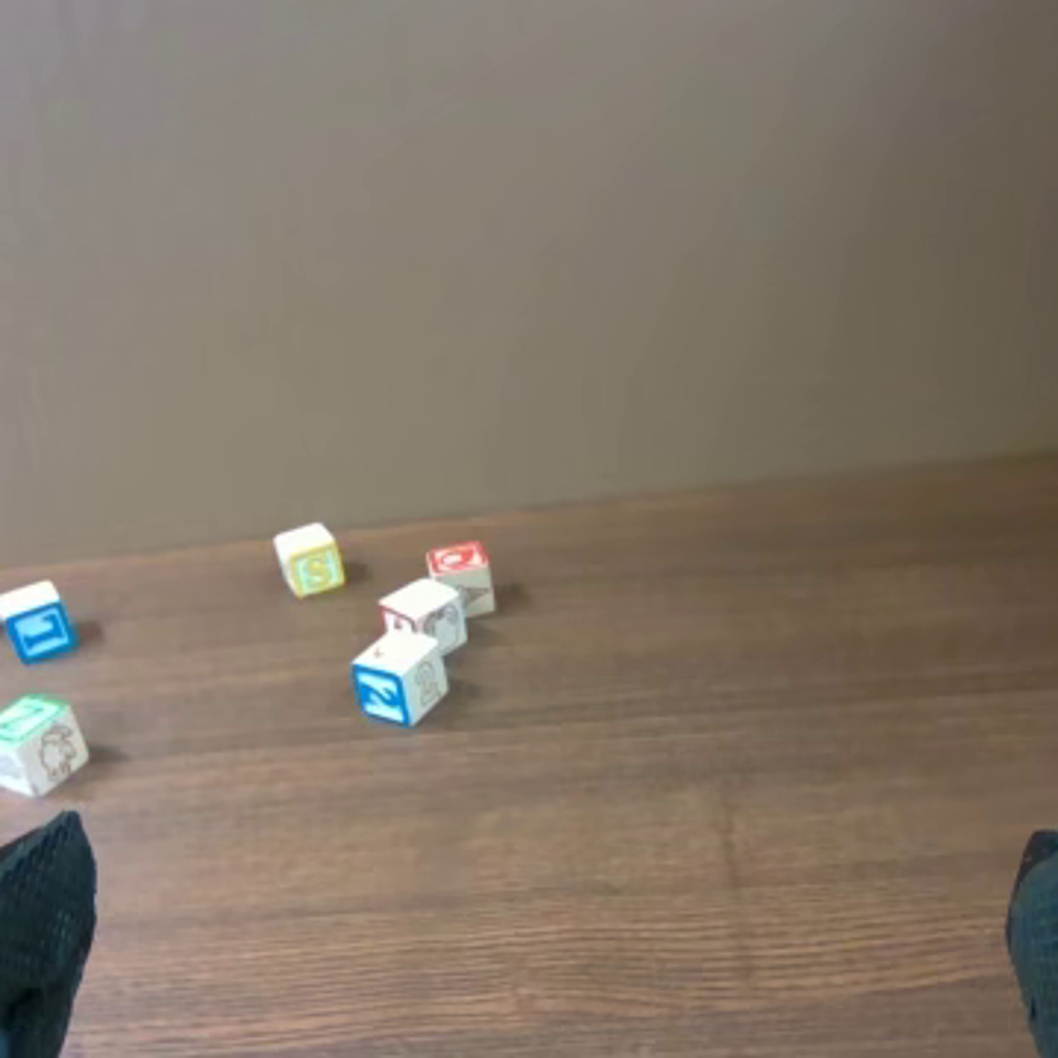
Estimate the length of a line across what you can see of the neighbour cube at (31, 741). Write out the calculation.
Physical size ≈ 4.3 cm
Opposite edges: (12, 702), (54, 787)
Apparent size = √((54 − 12)² + (787 − 702)²) = 95 px
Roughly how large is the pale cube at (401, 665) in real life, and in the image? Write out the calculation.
Physical size ≈ 4.2 cm
Opposite edges: (401, 633), (401, 724)
Apparent size = 724 − 633 = 91 px
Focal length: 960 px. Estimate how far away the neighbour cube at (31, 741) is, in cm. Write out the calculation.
Distance from the camera = focal length × physical size / apparent size = 960 × 4.3 / 95 = 43.5 cm
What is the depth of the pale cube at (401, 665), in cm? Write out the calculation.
Distance from the camera = focal length × physical size / apparent size = 960 × 4.2 / 91 = 44.3 cm
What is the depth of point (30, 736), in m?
0.410
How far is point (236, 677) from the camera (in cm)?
48.9
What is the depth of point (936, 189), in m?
0.574
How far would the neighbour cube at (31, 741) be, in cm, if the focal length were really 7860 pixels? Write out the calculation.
Distance from the camera = focal length × physical size / apparent size = 7860 × 4.3 / 95 = 355.8 cm
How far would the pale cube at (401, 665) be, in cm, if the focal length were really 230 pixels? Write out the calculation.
Distance from the camera = focal length × physical size / apparent size = 230 × 4.2 / 91 = 10.6 cm
